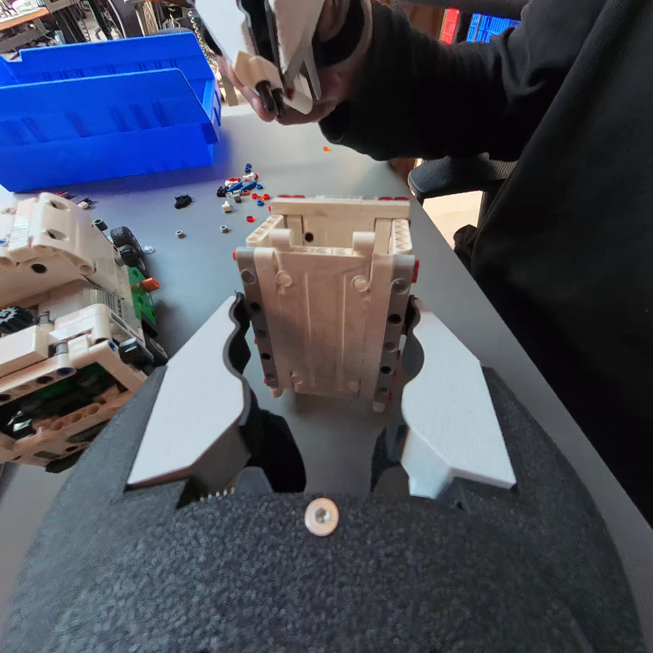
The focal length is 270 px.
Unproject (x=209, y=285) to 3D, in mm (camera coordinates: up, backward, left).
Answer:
(37, -248, 106)

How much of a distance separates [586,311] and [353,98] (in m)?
0.263

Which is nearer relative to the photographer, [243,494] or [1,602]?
[243,494]

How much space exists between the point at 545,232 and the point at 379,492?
0.280 meters

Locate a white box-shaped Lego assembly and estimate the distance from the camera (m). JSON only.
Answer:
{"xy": [325, 318], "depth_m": 0.122}

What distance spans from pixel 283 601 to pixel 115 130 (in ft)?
1.534

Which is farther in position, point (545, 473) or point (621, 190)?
point (621, 190)

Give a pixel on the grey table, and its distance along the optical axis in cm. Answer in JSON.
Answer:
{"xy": [198, 261], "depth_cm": 26.8}

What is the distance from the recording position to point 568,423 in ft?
0.544

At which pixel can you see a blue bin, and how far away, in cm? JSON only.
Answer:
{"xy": [106, 106], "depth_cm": 30.7}

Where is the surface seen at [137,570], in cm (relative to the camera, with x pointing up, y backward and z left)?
(-3.9, -4.3, 3.0)

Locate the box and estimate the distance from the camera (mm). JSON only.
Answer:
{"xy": [102, 129], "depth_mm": 325}

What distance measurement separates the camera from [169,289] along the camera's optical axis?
0.811 ft

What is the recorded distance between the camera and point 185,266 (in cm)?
26.4

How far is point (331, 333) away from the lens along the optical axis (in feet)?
0.415

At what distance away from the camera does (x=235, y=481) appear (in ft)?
0.231

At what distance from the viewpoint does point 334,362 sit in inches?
5.37

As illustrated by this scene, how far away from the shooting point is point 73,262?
0.144 meters

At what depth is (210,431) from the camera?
0.226ft

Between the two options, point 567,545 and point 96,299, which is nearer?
point 567,545

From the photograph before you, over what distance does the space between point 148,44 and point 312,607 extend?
649mm
